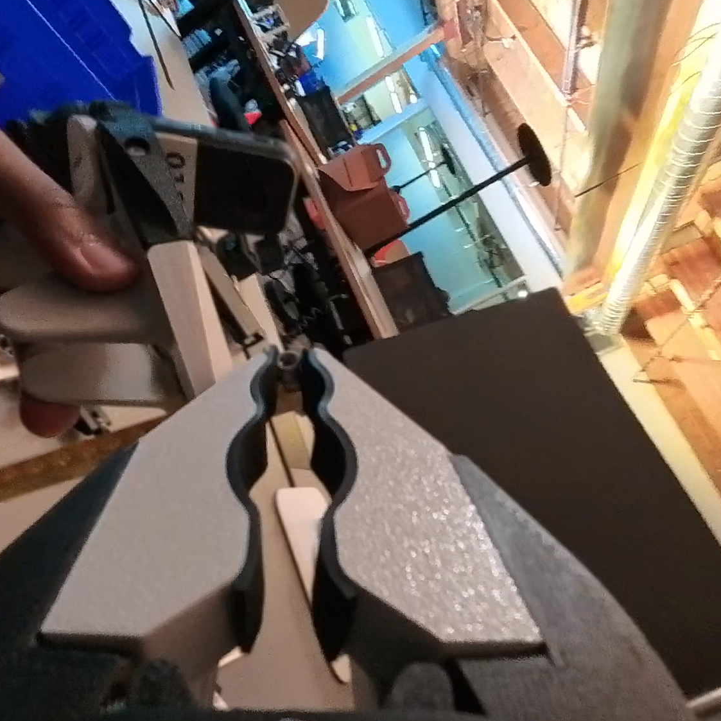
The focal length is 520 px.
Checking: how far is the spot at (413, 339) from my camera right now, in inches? 25.2 in, roughly.
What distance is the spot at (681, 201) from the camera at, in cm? The depth is 397.7 cm.
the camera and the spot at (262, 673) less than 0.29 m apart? No
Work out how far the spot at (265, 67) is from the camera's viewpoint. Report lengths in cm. Close to 245.7 cm.
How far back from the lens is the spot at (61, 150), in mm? About 210 mm from the camera.
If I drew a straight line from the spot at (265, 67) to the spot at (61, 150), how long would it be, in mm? About 2596 mm.
